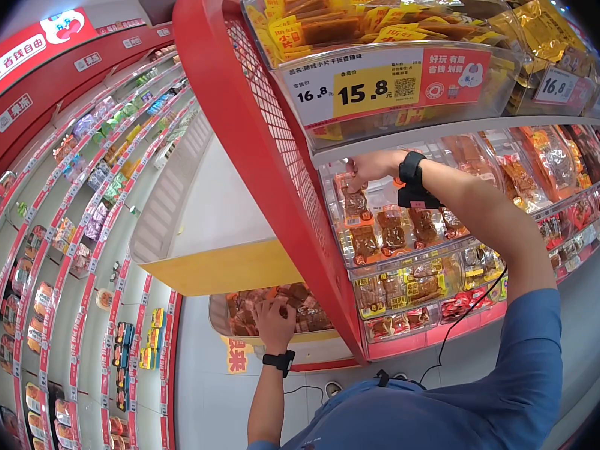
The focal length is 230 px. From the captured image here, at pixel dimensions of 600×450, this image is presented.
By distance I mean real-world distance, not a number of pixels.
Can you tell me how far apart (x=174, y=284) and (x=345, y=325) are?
1.025ft

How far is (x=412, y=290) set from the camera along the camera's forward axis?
483 millimetres

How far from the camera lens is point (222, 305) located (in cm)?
62.1

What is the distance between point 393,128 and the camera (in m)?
0.191

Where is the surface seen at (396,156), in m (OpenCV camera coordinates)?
(0.138, -0.098, 0.297)

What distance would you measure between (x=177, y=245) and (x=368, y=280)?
42.7 centimetres

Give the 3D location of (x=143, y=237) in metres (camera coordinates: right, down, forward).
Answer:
(-0.292, 0.022, 0.359)

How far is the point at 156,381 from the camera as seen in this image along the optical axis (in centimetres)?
106.5

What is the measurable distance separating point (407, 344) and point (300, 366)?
53.1 centimetres

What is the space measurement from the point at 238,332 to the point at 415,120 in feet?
1.999

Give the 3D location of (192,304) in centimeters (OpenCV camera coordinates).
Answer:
(-85.0, 63.1, 161.2)

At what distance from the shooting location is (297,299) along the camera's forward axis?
547mm

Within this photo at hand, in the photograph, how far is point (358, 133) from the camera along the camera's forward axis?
0.195 meters

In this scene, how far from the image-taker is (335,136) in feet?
0.660

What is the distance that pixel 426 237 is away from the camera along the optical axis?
341mm

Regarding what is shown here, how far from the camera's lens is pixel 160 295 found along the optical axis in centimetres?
157.6
